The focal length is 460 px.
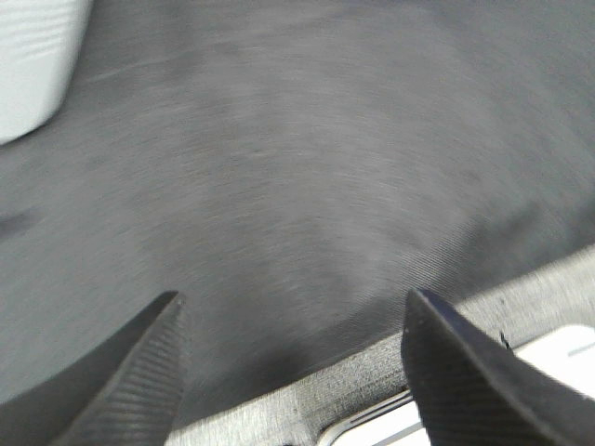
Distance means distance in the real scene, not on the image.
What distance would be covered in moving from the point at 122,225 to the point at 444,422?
0.981 feet

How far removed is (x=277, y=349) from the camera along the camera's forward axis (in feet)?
1.048

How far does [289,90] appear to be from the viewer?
39.5 cm

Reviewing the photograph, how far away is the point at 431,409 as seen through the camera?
0.334 ft

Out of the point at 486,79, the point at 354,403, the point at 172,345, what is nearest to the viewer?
the point at 172,345

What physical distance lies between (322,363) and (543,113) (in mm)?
283

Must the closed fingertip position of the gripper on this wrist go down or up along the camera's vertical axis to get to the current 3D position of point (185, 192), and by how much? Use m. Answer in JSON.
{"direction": "up", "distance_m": 0.039}

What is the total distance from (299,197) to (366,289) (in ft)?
0.286

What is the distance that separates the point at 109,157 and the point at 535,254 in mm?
339

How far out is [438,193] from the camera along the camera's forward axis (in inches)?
14.50

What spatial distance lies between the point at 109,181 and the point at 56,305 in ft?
0.318

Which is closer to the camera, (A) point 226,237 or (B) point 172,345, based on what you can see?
(B) point 172,345

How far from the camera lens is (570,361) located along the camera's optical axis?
331 millimetres

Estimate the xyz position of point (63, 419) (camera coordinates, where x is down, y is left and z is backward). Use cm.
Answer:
(3.0, 3.2, -6.4)

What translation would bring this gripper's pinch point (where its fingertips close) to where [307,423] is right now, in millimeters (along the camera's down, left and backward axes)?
(115, -8, -186)

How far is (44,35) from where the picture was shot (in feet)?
1.152

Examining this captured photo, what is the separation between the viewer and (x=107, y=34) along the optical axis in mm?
403

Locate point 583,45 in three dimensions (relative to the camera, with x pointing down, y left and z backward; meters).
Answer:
(-0.146, -0.265, -0.427)

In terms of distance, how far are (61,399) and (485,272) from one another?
1.084ft

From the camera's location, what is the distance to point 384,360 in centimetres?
32.3

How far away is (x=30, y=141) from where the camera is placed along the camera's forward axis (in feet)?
1.198

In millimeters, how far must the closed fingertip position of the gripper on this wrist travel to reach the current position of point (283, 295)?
216

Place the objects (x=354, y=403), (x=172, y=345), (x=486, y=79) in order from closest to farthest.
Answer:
(x=172, y=345), (x=354, y=403), (x=486, y=79)

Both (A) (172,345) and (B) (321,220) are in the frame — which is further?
(B) (321,220)

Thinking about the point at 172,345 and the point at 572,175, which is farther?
the point at 572,175

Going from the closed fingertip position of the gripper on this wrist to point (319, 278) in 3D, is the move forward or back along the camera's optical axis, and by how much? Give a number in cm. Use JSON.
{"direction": "forward", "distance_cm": 21.8}

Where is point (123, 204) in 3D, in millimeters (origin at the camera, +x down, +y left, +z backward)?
(2, 131, -351)
